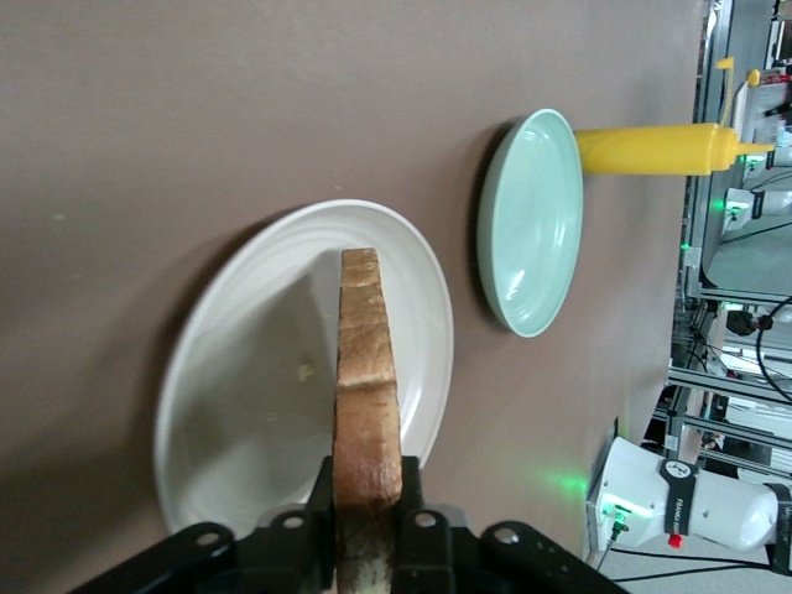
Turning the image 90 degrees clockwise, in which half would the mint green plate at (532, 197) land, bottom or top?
bottom
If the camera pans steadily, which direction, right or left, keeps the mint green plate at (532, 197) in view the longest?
right
